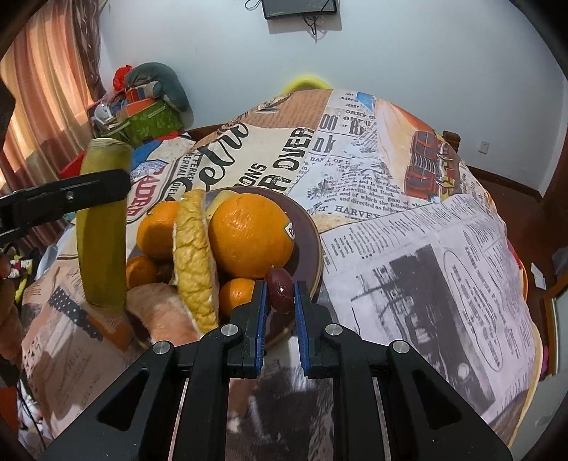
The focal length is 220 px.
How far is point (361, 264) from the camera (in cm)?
17.2
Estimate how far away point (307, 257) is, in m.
0.17
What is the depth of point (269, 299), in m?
0.12
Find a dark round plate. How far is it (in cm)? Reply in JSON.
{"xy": [304, 266], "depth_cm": 16.8}
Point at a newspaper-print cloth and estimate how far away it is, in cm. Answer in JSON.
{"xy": [421, 266], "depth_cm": 16.3}
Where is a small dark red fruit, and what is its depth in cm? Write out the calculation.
Pixel: (279, 281)
Edge pixels: (275, 267), (285, 312)
Apparent size = √((285 − 275)² + (312 − 267)²) = 46 px
True size ≈ 2.6 cm
Distance = focal length × true size ÷ apparent size = 220 × 2.6 ÷ 46 = 12.4 cm
